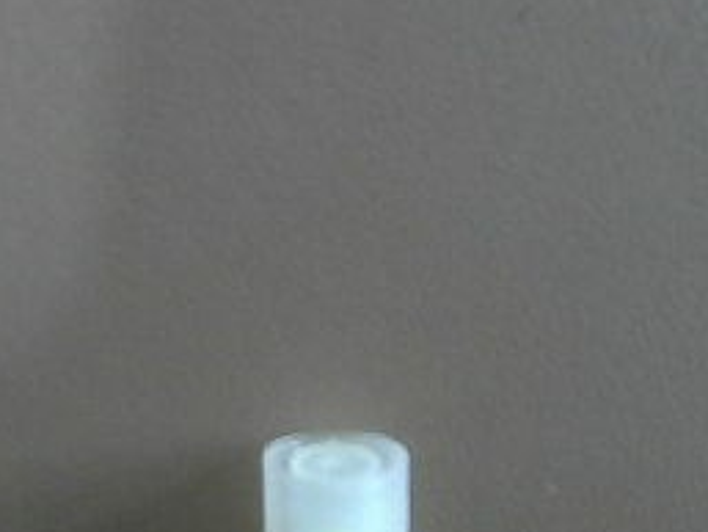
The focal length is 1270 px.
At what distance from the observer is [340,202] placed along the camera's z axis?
0.143 m

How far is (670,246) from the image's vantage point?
148mm

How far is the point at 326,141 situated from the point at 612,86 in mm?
32

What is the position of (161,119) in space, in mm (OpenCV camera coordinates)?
(-21, -16, 139)

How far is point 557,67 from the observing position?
0.142 metres

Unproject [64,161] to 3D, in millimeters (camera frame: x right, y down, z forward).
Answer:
(-32, -12, 139)

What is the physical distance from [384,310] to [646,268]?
0.030m

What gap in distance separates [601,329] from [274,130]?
44 mm

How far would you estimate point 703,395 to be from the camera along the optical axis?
0.500 ft

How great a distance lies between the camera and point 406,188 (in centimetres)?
14.4

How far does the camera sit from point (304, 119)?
0.141m

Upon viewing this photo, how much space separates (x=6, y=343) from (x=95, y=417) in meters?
0.013

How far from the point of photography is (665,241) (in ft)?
0.485

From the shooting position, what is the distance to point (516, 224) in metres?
0.146

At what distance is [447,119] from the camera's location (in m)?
0.142

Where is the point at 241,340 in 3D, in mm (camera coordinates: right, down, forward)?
(-13, 8, 146)

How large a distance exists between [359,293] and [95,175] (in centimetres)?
3.3

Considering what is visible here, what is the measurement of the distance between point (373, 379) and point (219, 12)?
45 mm
